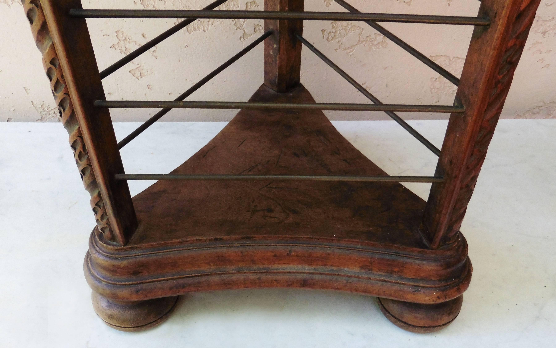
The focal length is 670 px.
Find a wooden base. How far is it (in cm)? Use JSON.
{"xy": [279, 222], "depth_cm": 60.1}
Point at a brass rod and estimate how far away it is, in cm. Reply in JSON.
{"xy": [286, 15], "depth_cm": 48.9}
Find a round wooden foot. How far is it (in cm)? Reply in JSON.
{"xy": [421, 314], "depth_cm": 58.8}
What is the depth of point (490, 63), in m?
0.488
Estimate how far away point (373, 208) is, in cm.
62.1
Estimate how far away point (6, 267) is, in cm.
66.3
